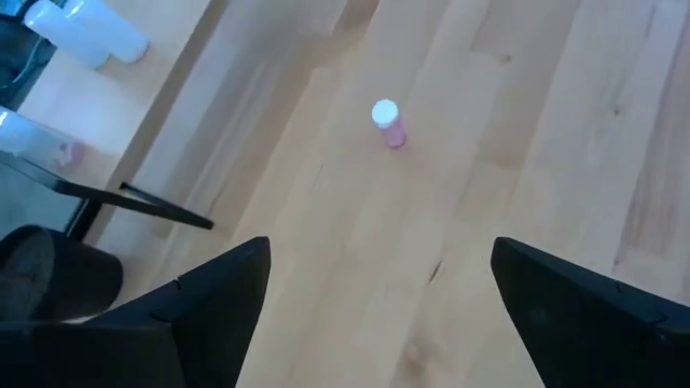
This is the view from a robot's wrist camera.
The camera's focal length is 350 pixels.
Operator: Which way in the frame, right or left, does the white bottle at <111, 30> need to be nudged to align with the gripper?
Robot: Right.
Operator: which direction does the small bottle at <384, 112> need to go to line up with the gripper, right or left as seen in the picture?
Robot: Left.
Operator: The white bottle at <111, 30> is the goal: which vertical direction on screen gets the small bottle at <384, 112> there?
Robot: Up.
